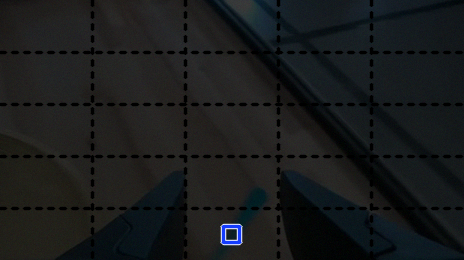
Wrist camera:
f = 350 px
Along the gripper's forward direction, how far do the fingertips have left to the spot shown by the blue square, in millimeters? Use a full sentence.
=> Along where the gripper points, the separation between its tips and the spot shown by the blue square is 194 mm.
